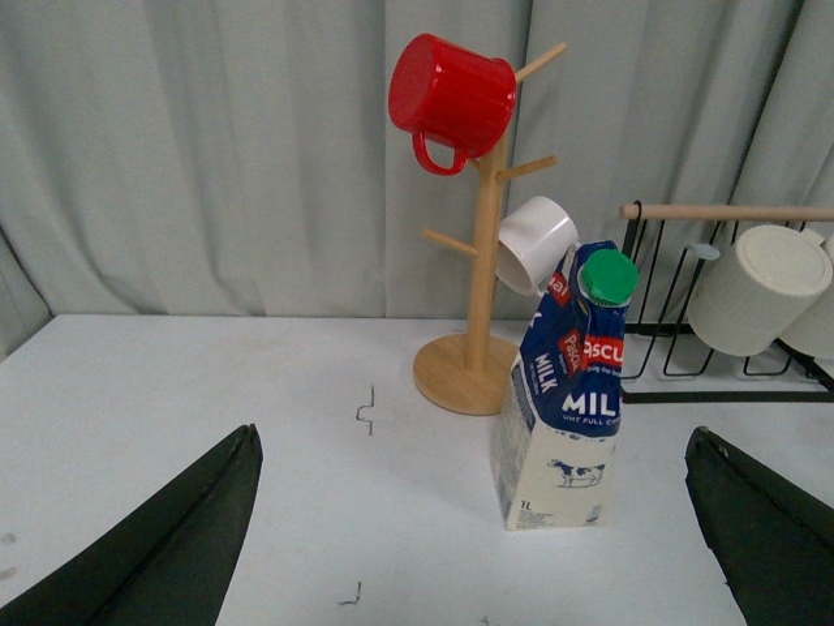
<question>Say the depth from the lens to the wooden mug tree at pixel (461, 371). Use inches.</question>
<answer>approx. 20.3 inches</answer>
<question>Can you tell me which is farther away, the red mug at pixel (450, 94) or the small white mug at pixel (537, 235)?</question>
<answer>the small white mug</answer>
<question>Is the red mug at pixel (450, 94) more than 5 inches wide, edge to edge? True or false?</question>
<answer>false</answer>
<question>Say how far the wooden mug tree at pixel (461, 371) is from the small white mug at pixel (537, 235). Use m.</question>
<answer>approx. 0.152 meters</answer>
